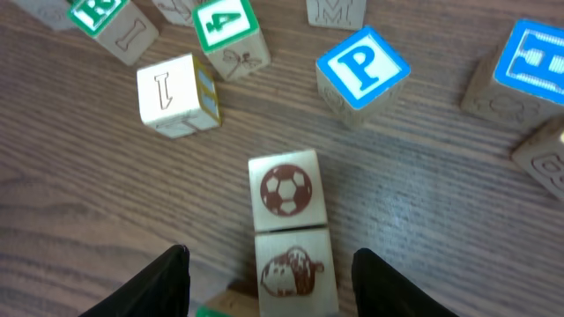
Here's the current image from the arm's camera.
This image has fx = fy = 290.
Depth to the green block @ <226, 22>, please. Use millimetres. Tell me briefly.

About 140 mm.

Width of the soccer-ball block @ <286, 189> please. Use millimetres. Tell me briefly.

I'd estimate 21 mm.

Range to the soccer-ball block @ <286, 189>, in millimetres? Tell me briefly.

117 mm, roughly.

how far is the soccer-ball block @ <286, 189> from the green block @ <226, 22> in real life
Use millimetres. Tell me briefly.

Straight line: 88 mm.

